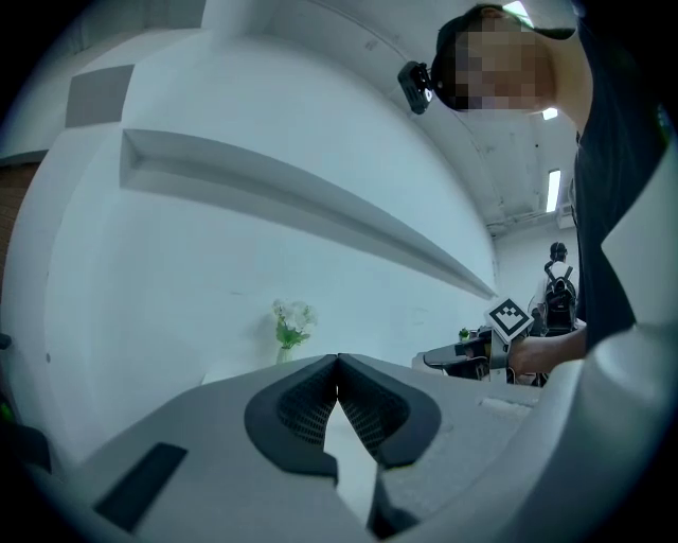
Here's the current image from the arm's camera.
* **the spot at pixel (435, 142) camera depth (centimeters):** 151.4
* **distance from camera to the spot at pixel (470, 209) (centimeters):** 188.1
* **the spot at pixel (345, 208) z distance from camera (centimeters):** 71.7
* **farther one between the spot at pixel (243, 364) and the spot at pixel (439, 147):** spot at pixel (439, 147)
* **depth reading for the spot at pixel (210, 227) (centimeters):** 46.5
